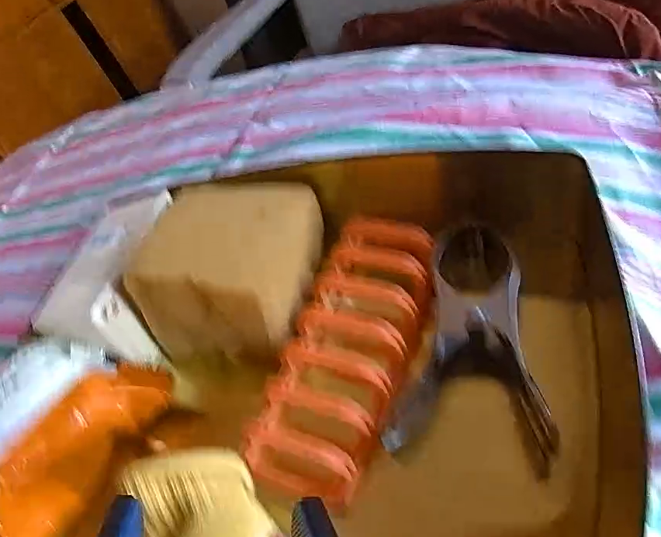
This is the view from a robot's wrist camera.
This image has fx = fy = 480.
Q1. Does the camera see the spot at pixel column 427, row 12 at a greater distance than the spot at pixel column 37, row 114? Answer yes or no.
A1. no

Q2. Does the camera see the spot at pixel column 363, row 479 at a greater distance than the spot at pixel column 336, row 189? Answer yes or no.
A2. no

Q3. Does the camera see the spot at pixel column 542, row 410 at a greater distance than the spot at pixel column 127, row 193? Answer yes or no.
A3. no

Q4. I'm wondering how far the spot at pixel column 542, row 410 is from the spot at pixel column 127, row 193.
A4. 34.7 cm

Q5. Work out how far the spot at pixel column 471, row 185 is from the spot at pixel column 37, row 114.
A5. 95.6 cm

